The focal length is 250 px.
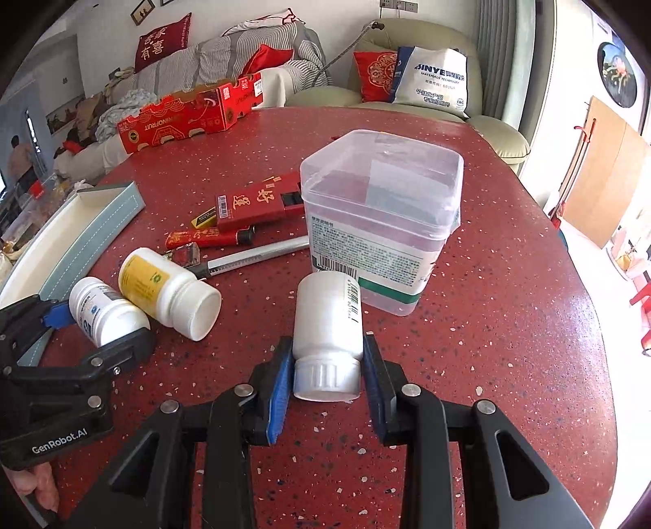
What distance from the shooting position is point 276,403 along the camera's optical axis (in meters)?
0.075

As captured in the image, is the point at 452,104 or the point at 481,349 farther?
the point at 452,104

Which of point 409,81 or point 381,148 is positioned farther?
point 409,81

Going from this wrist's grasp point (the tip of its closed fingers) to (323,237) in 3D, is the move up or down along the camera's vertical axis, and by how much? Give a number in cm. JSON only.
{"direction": "up", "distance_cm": 5.6}

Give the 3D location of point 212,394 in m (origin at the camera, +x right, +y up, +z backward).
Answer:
(-0.061, -0.060, -0.111)

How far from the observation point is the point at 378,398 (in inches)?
2.96

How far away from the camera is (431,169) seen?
0.324ft

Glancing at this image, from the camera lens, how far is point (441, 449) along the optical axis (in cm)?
4.9

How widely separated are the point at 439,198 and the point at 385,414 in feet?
0.256

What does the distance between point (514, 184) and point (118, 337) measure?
43.2cm

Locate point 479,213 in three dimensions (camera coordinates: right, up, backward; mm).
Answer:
(148, 64, -207)

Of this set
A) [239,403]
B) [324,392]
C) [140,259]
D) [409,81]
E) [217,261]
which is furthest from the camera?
[409,81]

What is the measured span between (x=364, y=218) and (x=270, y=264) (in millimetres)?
88

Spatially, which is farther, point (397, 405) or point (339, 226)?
point (339, 226)

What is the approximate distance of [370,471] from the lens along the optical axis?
8.8 cm

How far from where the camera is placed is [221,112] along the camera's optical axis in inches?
13.85

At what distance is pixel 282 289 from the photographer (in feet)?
0.505

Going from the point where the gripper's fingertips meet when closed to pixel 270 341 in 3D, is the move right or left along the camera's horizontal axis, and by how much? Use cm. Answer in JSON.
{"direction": "left", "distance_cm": 3.3}

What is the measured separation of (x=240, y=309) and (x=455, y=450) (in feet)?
0.477

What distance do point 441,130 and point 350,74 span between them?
115.3 centimetres

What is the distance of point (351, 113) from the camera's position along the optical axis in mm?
420

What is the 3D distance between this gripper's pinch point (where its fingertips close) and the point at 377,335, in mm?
27

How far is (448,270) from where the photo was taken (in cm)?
16.2

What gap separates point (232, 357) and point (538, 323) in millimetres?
203

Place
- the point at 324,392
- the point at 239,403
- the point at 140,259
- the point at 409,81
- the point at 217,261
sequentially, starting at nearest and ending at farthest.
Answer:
the point at 239,403 < the point at 324,392 < the point at 140,259 < the point at 217,261 < the point at 409,81

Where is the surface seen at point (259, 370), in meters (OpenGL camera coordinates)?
(-0.027, -0.036, -0.092)

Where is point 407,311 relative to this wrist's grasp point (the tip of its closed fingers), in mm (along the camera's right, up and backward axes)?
(42, 19, -3)
